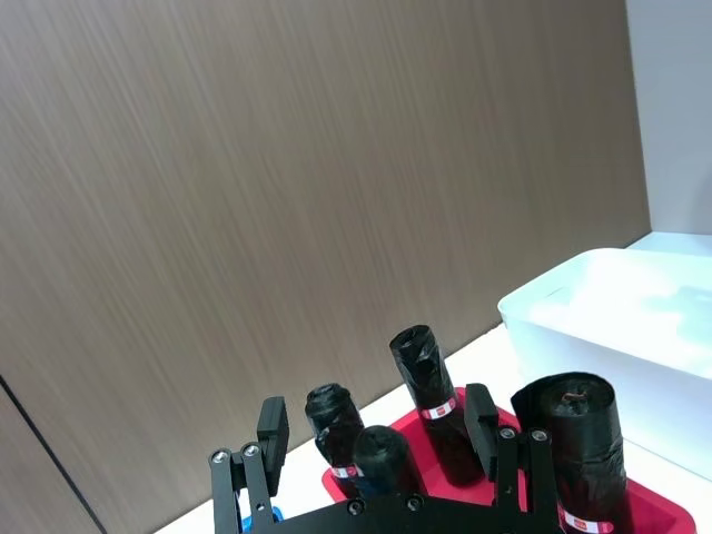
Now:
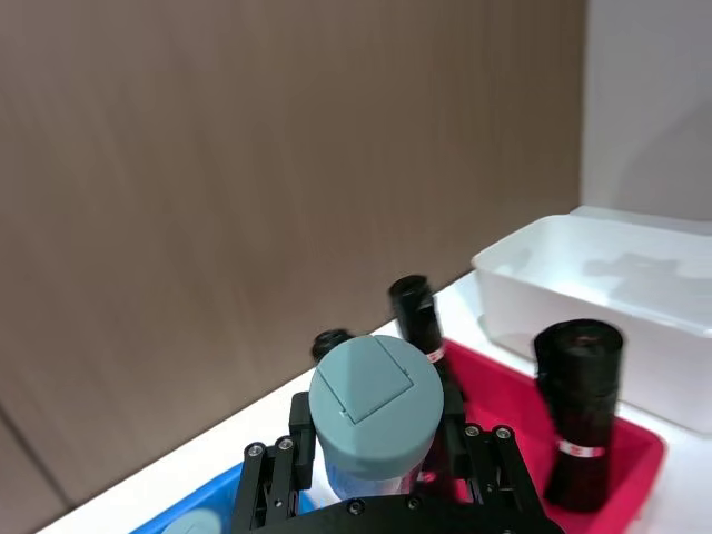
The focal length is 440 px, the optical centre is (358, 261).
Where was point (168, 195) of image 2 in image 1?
[192, 259]
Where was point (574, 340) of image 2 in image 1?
[560, 397]
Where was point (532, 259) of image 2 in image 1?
[575, 299]
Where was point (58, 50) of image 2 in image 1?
[94, 147]
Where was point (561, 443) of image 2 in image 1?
[565, 515]
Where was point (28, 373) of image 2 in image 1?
[75, 423]
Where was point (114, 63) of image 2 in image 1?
[140, 151]
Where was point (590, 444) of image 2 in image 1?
[593, 518]
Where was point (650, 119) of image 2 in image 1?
out of view
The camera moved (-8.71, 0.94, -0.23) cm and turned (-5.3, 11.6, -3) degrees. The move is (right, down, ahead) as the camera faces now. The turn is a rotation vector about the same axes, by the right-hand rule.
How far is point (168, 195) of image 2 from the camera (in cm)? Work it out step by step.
Match in image 1: (192, 259)
Lens distortion: small
With the camera's turn undone = (192, 259) rotated by (5.3, -11.6, 3) degrees = (80, 203)
Parallax in x = 80 - 168 = -88 px
Pixels from centre = 80 - 358 = -278 px
Depth = (focal length * move right - pixels from centre * move ahead) / parallax = (440 * (-8.71) - (-278) * (-0.23)) / (-88) = (-3832.4 - 63.94) / (-88) = -3896.34 / (-88) = 44.3 cm
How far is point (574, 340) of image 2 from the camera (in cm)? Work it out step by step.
Match in image 1: (560, 397)
Lens distortion: small
With the camera's turn undone = (560, 397) rotated by (5.3, -11.6, 3) degrees = (451, 353)
Parallax in x = 451 - 574 = -123 px
Pixels from centre = 451 - 358 = 93 px
Depth = (focal length * move right - pixels from centre * move ahead) / parallax = (440 * (-8.71) - 93 * (-0.23)) / (-123) = (-3832.4 - (-21.39)) / (-123) = -3811.01 / (-123) = 31.0 cm
